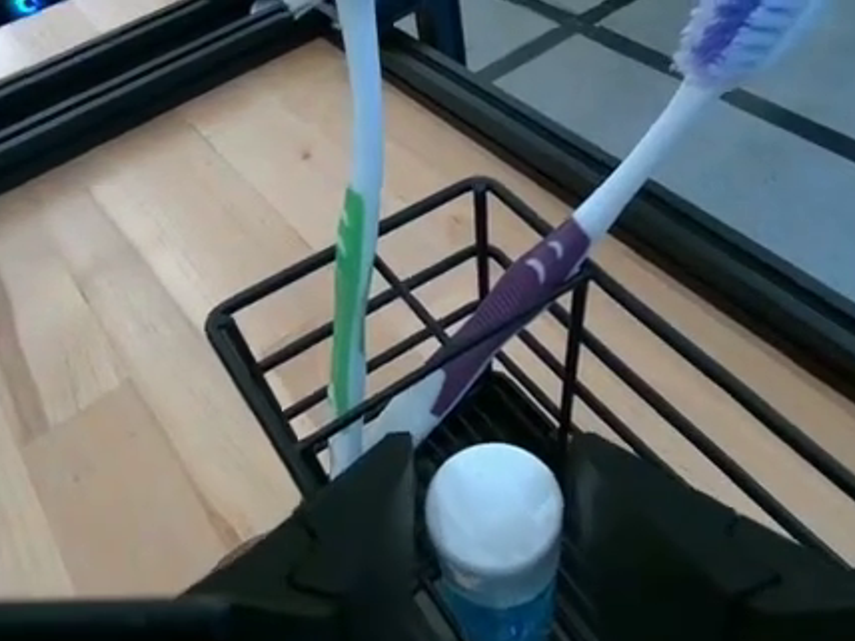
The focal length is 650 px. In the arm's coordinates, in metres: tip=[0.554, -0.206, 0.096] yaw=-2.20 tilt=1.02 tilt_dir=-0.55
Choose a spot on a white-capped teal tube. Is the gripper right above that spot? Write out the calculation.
White-capped teal tube: at (492, 566)
Where the gripper would land: (501, 461)
Offset right in the picture ≈ -0.003 m
Offset up in the picture ≈ -0.017 m
Picture right, in the arm's axes = (cos(yaw), sin(yaw)) = (cos(-2.20), sin(-2.20)) = (-0.589, -0.808)
Picture up, in the arm's axes = (-sin(yaw), cos(yaw)) = (0.808, -0.589)
Move = offset right × picture right + offset up × picture up = -0.003 × (-0.589, -0.808) + (-0.017) × (0.808, -0.589) = (-0.012, 0.012) m
Target = tip + move = (0.554, -0.206) + (-0.012, 0.012) = (0.542, -0.194) m
Length of the move = √((-0.012)² + 0.012²) = 0.017 m
Lined up (within 0.02 m)? 0.017 < 0.02, so yes
